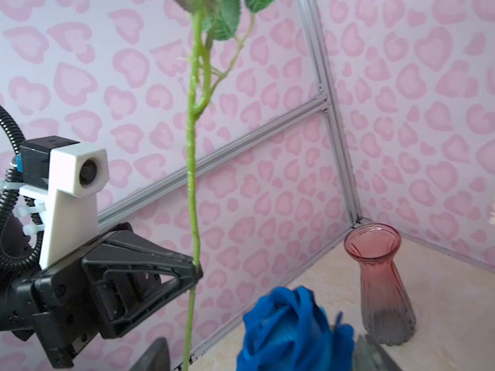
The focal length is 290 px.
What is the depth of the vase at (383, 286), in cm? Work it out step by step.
Physical size ≈ 22.7 cm
Opposite edges: (368, 223), (397, 344)
Apparent size = sqrt((397 - 368)^2 + (344 - 223)^2) = 124 px
Depth = focal length * physical size / apparent size = 290 * 22.7 / 124 = 53.1 cm
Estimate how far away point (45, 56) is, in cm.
53.5
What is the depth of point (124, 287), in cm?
21.7
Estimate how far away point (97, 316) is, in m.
0.216
